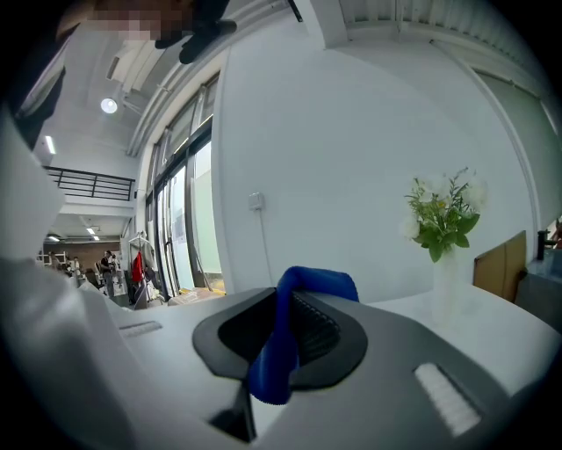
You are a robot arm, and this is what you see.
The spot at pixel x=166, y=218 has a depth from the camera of 1.873 m.
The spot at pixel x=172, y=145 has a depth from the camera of 2.391 m.
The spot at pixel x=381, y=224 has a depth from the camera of 0.478 m.
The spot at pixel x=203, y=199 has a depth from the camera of 1.479 m.
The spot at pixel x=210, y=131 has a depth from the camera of 1.397 m.
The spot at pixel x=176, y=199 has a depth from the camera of 1.766 m.
